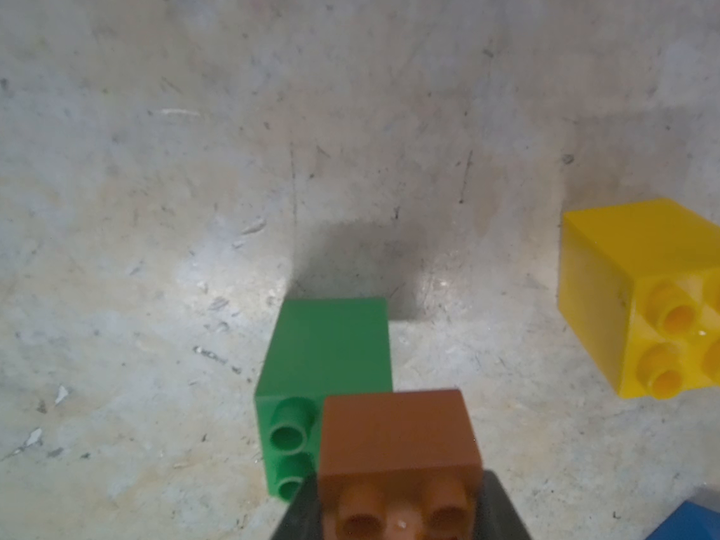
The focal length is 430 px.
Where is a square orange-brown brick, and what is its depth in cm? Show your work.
Position in the image: (400, 462)
Edge pixels: (320, 496), (478, 487)
Size in pixels = sqrt((478 - 320)^2 + (496 - 487)^2) = 158 px
Actual size ≈ 3.0 cm
Depth = focal length * actual size / size in pixels = 430 * 3.0 / 158 = 8.2 cm
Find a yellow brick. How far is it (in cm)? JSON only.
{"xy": [663, 283], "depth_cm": 9.4}
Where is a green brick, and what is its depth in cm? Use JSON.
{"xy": [328, 351], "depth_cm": 10.9}
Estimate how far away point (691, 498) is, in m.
0.18
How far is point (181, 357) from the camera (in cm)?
13.6
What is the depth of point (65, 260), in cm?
12.0
